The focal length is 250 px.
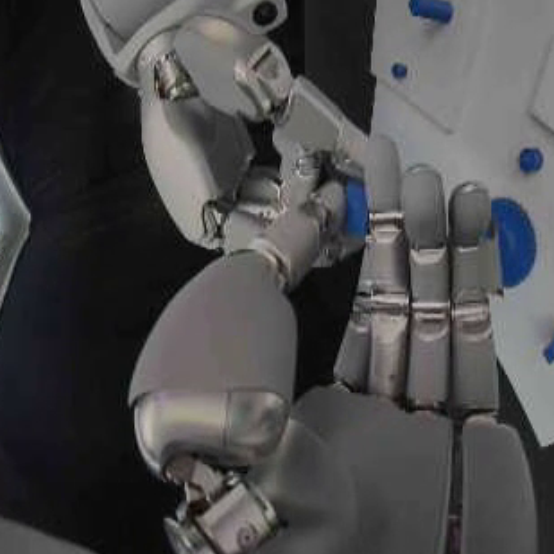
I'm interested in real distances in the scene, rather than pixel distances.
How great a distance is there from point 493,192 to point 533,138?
53 millimetres

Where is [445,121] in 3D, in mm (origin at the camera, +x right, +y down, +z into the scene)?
(145, -110, 161)

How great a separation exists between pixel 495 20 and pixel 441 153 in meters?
0.116

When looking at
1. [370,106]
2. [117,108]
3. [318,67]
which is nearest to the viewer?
[370,106]

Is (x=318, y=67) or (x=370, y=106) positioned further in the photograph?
(x=318, y=67)

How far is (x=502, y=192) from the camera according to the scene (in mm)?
129

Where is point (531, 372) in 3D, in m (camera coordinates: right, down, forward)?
(0.210, 0.074, 0.128)

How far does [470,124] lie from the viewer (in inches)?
5.60

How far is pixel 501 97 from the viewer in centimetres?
10.5

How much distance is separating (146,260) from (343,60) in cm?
82.6

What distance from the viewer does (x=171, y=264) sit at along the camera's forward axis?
32.56 inches

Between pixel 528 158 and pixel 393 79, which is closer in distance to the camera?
pixel 528 158

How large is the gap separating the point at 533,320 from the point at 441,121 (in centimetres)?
16.2

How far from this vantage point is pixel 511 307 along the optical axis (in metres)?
0.143

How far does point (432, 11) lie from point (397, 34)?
0.080 m

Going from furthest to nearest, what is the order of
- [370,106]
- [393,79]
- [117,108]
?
[117,108]
[370,106]
[393,79]

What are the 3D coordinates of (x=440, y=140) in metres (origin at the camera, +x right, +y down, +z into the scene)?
(0.155, -0.106, 0.185)

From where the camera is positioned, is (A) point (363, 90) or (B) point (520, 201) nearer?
(B) point (520, 201)

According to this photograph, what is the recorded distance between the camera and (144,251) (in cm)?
87.8

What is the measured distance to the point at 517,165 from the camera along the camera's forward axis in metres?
0.110

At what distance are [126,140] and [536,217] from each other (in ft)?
5.235

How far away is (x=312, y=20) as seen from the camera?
1.335 feet

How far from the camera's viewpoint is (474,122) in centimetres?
13.8
